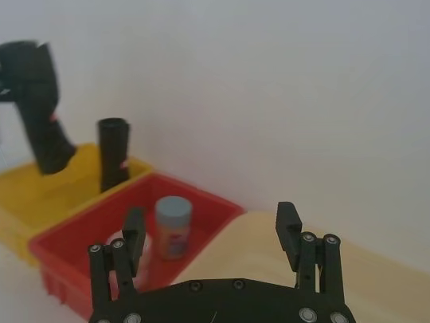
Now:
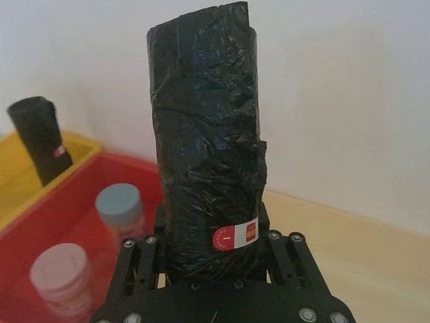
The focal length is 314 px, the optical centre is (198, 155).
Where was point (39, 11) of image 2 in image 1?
[134, 57]
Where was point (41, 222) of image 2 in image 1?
[103, 216]
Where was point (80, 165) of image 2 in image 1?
[138, 179]
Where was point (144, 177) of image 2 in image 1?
[188, 198]
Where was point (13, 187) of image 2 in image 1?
[67, 191]
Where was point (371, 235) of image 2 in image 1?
[375, 268]
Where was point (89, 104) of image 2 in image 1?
[152, 133]
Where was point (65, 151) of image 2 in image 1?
[127, 167]
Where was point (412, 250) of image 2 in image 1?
[409, 284]
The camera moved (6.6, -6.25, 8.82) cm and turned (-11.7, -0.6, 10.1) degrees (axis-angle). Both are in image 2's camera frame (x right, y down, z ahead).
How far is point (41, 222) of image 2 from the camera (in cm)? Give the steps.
In image 1: (103, 216)
Lens distortion: small
Corrected for the turn = (103, 216) rotated by (11.7, 0.6, -10.1) degrees = (115, 166)
Disparity in x = 115 - 41 = 74 px
Pixels from centre = 115 - 198 = -83 px
Depth = (focal length * move right - pixels from centre * move ahead) / disparity = (314 * 6.6 - (-83) * 8.82) / 74 = (2072.4 - (-732.06)) / 74 = 2804.46 / 74 = 37.9 cm
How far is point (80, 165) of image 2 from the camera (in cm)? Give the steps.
In image 1: (138, 179)
Lens distortion: small
Corrected for the turn = (138, 179) rotated by (11.7, 0.6, -10.1) degrees = (141, 125)
Disparity in x = 141 - 80 = 61 px
Pixels from centre = 141 - 198 = -57 px
Depth = (focal length * move right - pixels from centre * move ahead) / disparity = (314 * 6.6 - (-57) * 8.82) / 61 = (2072.4 - (-502.74)) / 61 = 2575.14 / 61 = 42.2 cm
